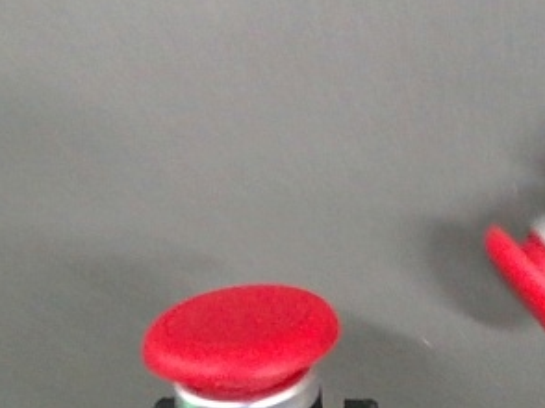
Q: Give me the width of the red-capped button at (240, 342), please. Tell me briefly.
A: Close to 3.9 centimetres.
